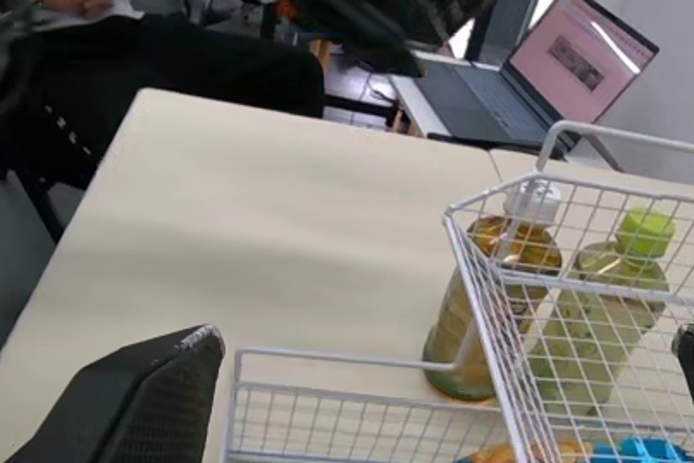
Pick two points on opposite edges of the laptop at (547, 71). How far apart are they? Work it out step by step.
Actual span ≈ 35.3 cm
Opposite edges: (446, 126), (629, 27)
Span in the image = √((629 - 446)² + (126 - 27)²) = 208 px
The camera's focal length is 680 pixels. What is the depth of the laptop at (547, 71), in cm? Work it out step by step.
Depth = focal length × actual span / span in the image = 680 × 35.3 / 208 = 115.4 cm
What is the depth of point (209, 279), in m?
0.478
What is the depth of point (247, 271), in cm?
49.4
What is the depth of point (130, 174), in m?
0.560
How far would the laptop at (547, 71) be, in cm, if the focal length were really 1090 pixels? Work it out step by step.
Depth = focal length × actual span / span in the image = 1090 × 35.3 / 208 = 185.0 cm
